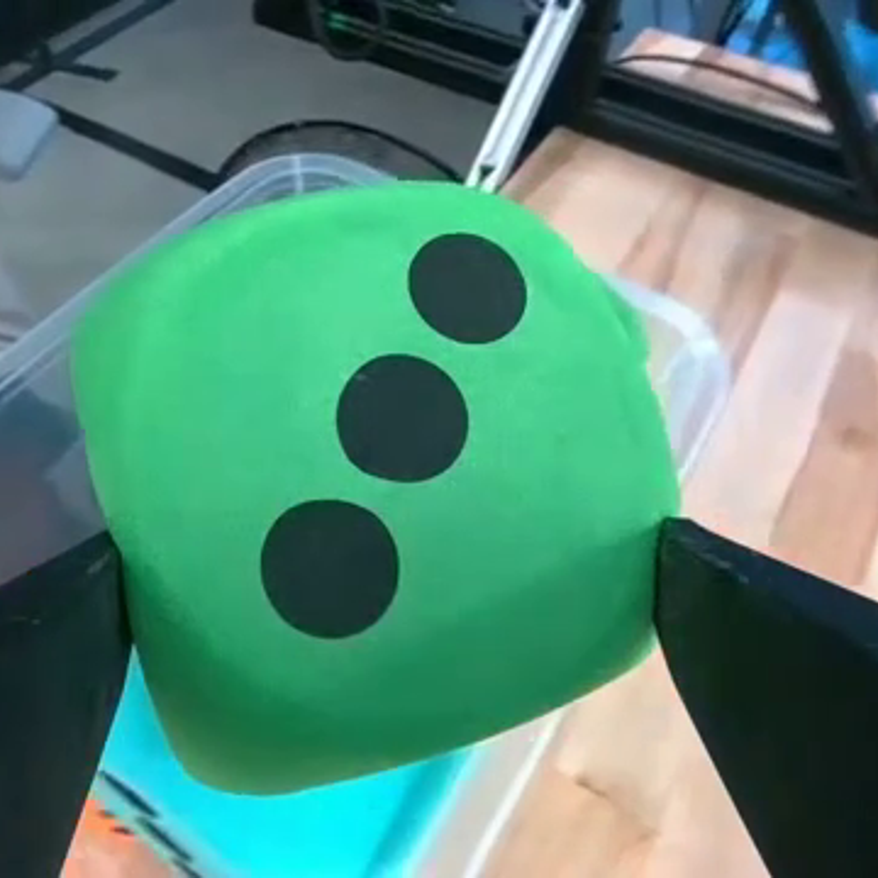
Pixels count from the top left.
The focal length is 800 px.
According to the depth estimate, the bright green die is 10.1 centimeters from the camera.
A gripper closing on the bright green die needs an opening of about 7.5 centimeters.
